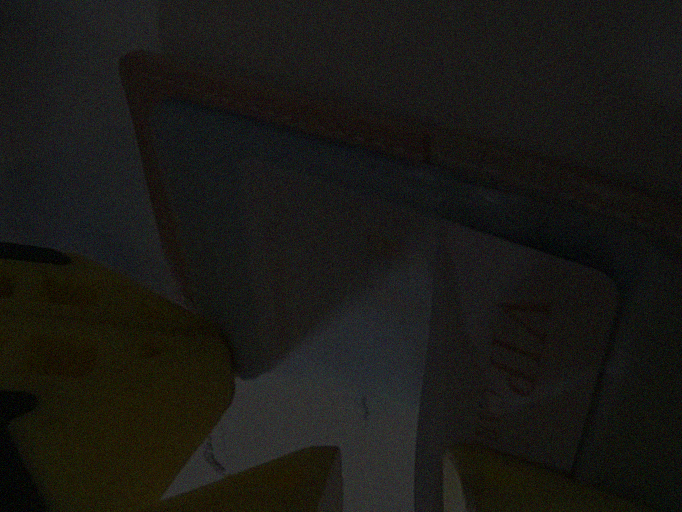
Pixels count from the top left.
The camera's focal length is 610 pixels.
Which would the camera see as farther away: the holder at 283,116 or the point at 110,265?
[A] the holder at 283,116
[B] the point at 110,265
B
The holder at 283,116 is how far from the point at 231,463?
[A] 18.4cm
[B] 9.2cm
B
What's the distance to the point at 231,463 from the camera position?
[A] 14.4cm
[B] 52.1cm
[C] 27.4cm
A
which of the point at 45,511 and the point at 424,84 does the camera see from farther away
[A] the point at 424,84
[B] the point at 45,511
B
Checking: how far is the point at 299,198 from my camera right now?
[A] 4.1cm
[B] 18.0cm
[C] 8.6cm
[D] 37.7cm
C
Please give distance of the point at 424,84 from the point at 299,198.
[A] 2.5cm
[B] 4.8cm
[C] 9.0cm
A
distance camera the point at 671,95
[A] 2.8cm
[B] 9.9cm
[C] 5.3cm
C
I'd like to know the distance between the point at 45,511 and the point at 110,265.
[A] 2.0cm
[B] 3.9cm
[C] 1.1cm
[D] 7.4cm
D
